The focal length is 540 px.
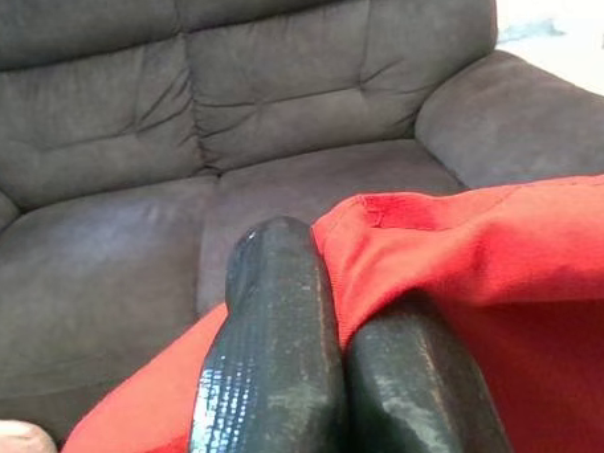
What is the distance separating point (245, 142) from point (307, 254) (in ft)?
3.567

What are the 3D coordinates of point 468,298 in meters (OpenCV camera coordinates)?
(0.021, 0.009, 0.068)

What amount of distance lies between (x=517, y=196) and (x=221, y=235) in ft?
2.753

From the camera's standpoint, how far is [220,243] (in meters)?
0.889

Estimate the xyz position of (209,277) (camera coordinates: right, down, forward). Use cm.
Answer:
(-14.3, 7.9, 83.9)

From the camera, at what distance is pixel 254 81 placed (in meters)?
1.114

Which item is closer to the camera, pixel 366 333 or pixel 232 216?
pixel 366 333

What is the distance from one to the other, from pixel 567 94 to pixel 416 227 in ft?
3.097

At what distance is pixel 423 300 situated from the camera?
0.220 ft

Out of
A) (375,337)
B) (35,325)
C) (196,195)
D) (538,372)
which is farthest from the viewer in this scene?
(196,195)

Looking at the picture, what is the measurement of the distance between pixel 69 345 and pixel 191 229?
0.875 ft

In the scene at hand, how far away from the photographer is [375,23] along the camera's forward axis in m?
1.087

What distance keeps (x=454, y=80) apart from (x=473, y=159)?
0.269 m

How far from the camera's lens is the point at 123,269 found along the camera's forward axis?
2.816ft

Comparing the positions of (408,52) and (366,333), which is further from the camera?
(408,52)

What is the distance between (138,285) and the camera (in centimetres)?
83.6

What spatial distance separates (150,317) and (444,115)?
639 mm

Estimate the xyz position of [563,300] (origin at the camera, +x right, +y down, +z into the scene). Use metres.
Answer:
(0.036, 0.010, 0.076)

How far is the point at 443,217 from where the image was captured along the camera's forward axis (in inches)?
3.32

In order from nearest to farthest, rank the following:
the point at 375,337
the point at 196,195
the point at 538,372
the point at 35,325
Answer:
the point at 375,337
the point at 538,372
the point at 35,325
the point at 196,195

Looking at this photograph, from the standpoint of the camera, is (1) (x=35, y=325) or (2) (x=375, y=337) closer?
(2) (x=375, y=337)

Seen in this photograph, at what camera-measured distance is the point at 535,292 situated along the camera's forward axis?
0.067 metres

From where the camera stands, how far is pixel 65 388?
0.805 m
